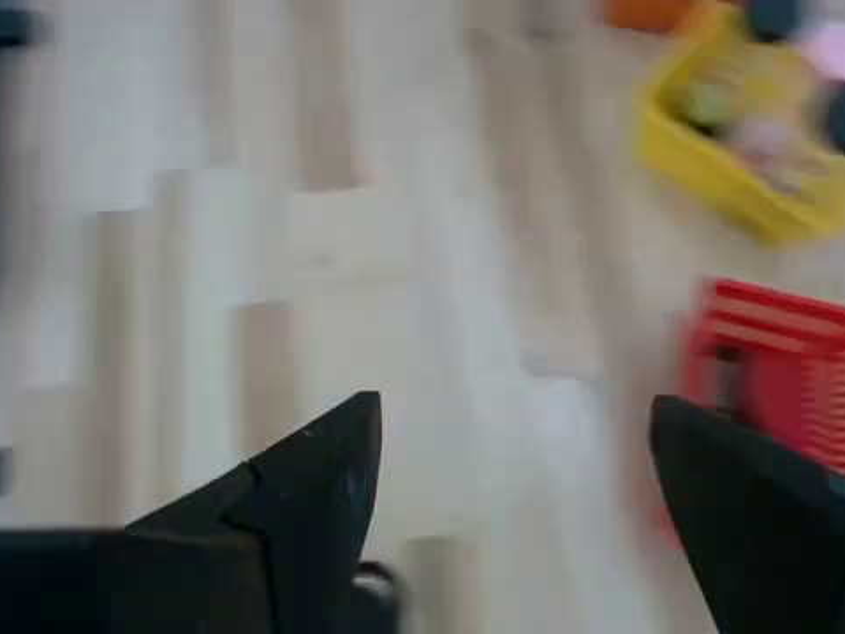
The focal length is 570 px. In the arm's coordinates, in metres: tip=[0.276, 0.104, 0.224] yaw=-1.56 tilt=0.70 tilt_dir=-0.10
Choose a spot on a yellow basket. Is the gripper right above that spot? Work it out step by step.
Yellow basket: at (786, 219)
Where the gripper would land: (446, 490)
Gap right in the image ≈ 0.207 m
Gap up in the image ≈ 0.160 m
Image right, in the arm's axes = (cos(yaw), sin(yaw)) = (cos(-1.56), sin(-1.56)) = (0.011, -1.000)
Image up, in the arm's axes = (-sin(yaw), cos(yaw)) = (1.000, 0.011)
Move = gap right × image right + gap up × image up = 0.207 × (0.011, -1.000) + 0.160 × (1.000, 0.011) = (0.162, -0.205) m
Target = tip + move = (0.276, 0.104) + (0.162, -0.205) = (0.438, -0.101) m
Length of the move = √(0.162² + (-0.205)²) = 0.261 m
Lined up (within 0.02 m)? 0.261 ≥ 0.02, so no
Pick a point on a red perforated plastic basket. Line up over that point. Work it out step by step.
Red perforated plastic basket: at (812, 344)
Where the gripper would land: (446, 490)
Gap right in the image ≈ 0.220 m
Gap up in the image ≈ 0.084 m
Image right, in the arm's axes = (cos(yaw), sin(yaw)) = (cos(-1.56), sin(-1.56)) = (0.011, -1.000)
Image up, in the arm's axes = (-sin(yaw), cos(yaw)) = (1.000, 0.011)
Move = gap right × image right + gap up × image up = 0.220 × (0.011, -1.000) + 0.084 × (1.000, 0.011) = (0.086, -0.219) m
Target = tip + move = (0.276, 0.104) + (0.086, -0.219) = (0.362, -0.115) m
Length of the move = √(0.086² + (-0.219)²) = 0.235 m
Lined up to begin with (within 0.02 m)? 0.235 ≥ 0.02, so no
